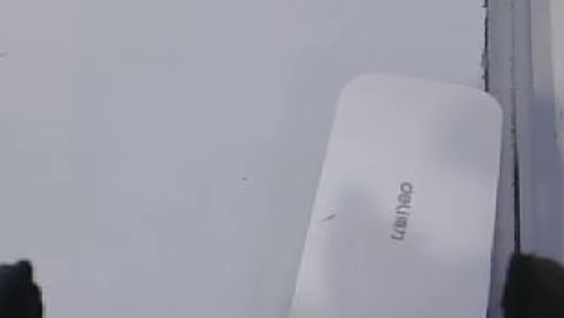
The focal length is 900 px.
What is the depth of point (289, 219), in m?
0.347
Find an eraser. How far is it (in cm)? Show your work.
Pixel: (399, 249)
Edge pixels: (307, 233), (493, 267)
Size in the image = √((493 − 307)² + (267 − 233)²) = 189 px
Actual size ≈ 6.3 cm
Distance = focal length × actual size ÷ size in the image = 900 × 6.3 ÷ 189 = 30.0 cm
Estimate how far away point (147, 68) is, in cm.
39.5
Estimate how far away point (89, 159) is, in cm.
36.9
